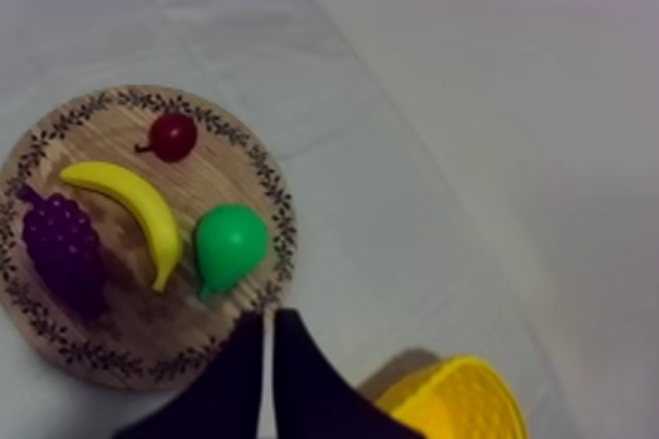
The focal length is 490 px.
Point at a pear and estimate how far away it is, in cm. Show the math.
Position in the image: (229, 245)
Edges: (225, 203), (236, 284)
Apparent span = √((236 − 225)² + (284 − 203)²) = 82 px
True span ≈ 7.3 cm
Depth = focal length × true span ÷ apparent span = 490 × 7.3 ÷ 82 = 43.6 cm
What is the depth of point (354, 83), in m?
0.595
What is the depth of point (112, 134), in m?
0.464
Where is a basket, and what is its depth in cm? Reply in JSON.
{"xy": [468, 415], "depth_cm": 49.0}
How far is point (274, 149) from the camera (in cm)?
52.6
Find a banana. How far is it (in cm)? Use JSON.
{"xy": [155, 217], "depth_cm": 42.8}
